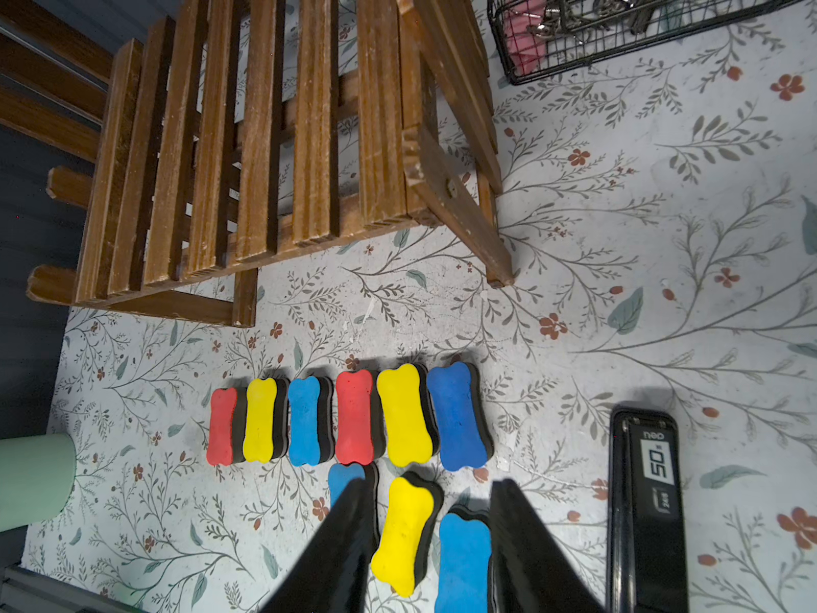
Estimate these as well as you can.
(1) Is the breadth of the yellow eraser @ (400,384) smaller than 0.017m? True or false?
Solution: false
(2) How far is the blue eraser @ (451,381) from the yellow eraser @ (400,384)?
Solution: approximately 0.045m
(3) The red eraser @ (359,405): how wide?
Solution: approximately 0.039m
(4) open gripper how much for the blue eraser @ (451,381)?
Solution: approximately 0.035m
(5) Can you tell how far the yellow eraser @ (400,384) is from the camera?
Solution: approximately 0.281m
